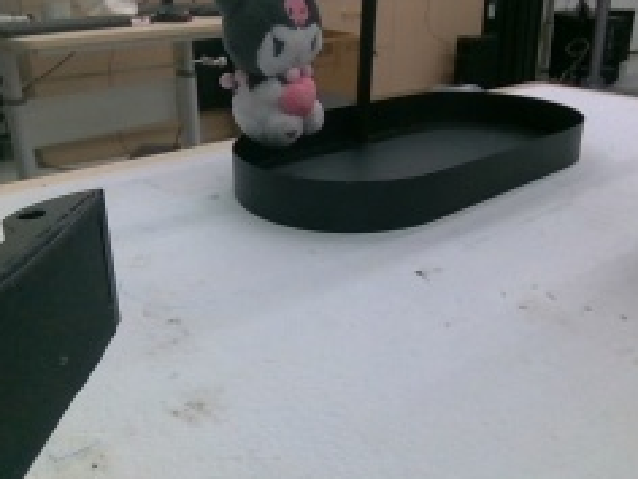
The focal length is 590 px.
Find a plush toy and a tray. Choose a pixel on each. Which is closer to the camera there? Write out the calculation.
Plush toy: pixel (274, 31), depth ≈ 35.4 cm
Tray: pixel (409, 158), depth ≈ 45.6 cm
Compare the depths: 35.4 < 45.6
Answer: plush toy
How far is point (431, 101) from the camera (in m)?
0.539
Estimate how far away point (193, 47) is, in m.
2.205
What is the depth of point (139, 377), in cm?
21.0
